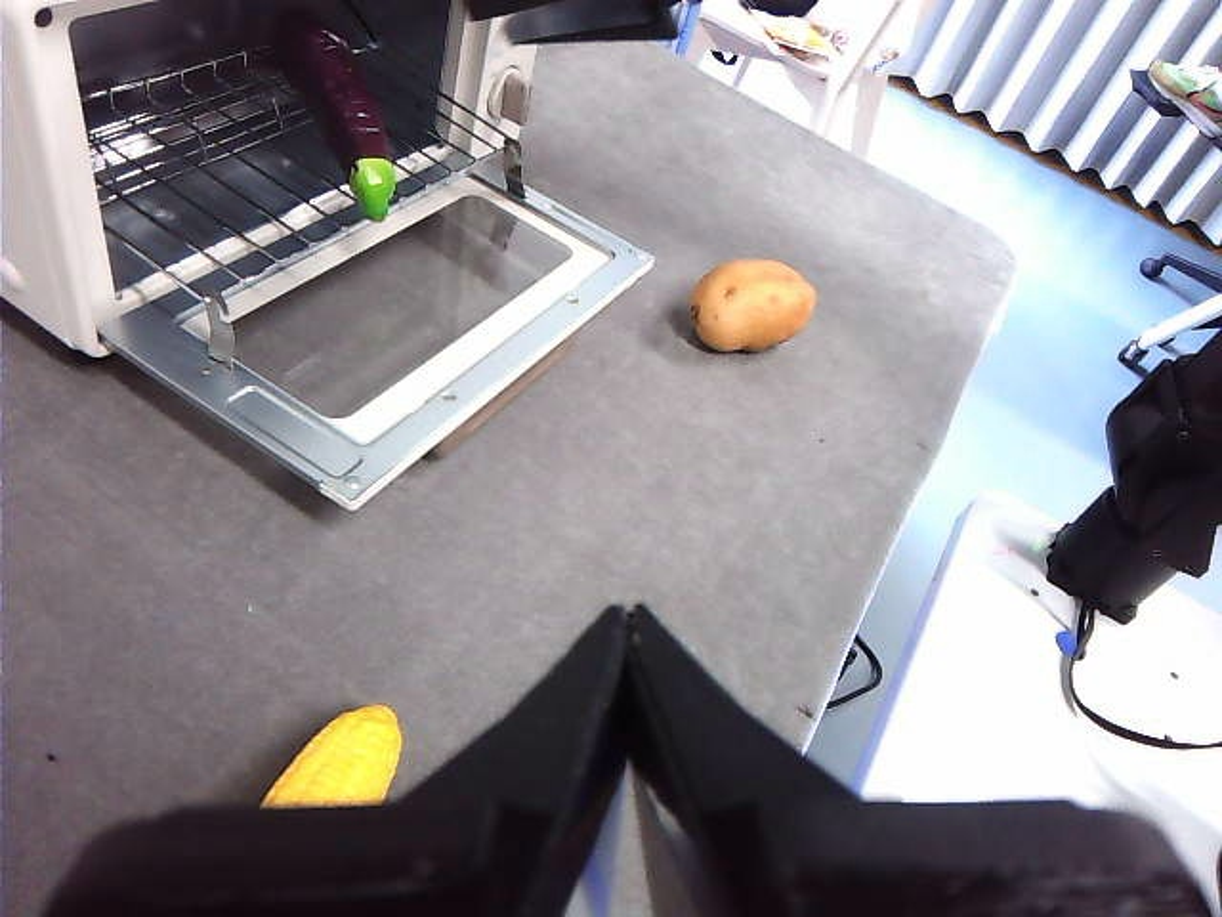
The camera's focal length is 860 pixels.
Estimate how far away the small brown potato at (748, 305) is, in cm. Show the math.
Actual size ≈ 8.7 cm
Endpoints: (692, 305), (814, 305)
Apparent size = 814 - 692 = 122 px
Depth = focal length × actual size / apparent size = 860 × 8.7 / 122 = 61.3 cm
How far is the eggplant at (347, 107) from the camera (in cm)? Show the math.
Actual size ≈ 3.4 cm
Endpoints: (319, 124), (370, 95)
Apparent size = √((370 - 319)² + (124 - 95)²) = 59 px
Depth = focal length × actual size / apparent size = 860 × 3.4 / 59 = 49.6 cm
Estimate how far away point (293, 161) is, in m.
0.585
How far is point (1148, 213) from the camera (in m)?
3.020
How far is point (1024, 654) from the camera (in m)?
0.501
